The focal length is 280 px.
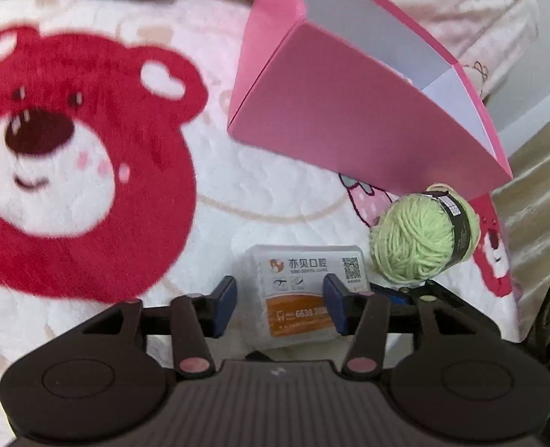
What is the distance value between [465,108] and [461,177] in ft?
0.465

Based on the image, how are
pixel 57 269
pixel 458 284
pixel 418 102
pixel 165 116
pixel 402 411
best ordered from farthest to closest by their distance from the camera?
1. pixel 458 284
2. pixel 165 116
3. pixel 418 102
4. pixel 57 269
5. pixel 402 411

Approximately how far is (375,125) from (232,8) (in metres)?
0.230

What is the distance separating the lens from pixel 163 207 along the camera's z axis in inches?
6.33

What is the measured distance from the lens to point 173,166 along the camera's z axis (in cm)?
17.3

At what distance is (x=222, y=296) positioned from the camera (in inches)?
4.63

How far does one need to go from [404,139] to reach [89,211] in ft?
0.708

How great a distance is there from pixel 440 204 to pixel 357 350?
17.0 centimetres

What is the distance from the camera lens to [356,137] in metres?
0.195

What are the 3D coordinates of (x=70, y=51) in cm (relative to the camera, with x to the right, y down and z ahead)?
(-16.3, -13.4, 15.0)

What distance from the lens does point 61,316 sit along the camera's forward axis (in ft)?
0.349

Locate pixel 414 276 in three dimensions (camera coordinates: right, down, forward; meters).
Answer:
(0.104, 0.040, 0.192)

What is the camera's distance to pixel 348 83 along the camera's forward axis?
0.146 meters

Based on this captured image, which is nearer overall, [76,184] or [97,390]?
[97,390]

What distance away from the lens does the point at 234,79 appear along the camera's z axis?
0.742ft

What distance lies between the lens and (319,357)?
0.566ft

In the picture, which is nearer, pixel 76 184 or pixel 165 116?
pixel 76 184

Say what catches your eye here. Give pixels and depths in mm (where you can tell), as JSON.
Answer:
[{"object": "clear plastic box", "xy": [304, 294]}, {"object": "white fleece blanket", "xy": [274, 194], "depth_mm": 204}]
